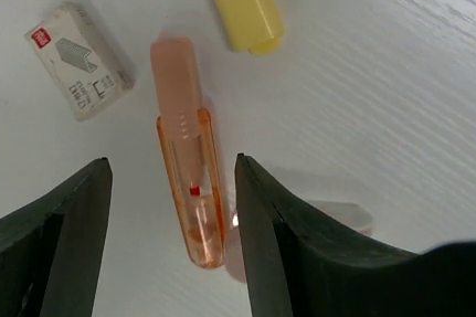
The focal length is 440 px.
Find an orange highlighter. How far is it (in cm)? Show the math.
Pixel: (183, 123)
Opposite edges: (171, 39), (205, 267)
Size in the image = √((205 - 171)² + (267 - 39)²) = 231 px
Physical size ≈ 11.7 cm
Distance from the camera = focal length · physical size / size in the image = 440 · 11.7 / 231 = 22.3 cm
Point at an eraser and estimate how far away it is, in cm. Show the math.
Pixel: (71, 48)
Opposite edges: (51, 16), (107, 105)
Size in the image = √((107 - 51)² + (105 - 16)²) = 105 px
Physical size ≈ 5.2 cm
Distance from the camera = focal length · physical size / size in the image = 440 · 5.2 / 105 = 21.8 cm
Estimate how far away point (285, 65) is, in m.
0.20
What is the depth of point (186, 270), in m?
0.24
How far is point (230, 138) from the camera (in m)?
0.22
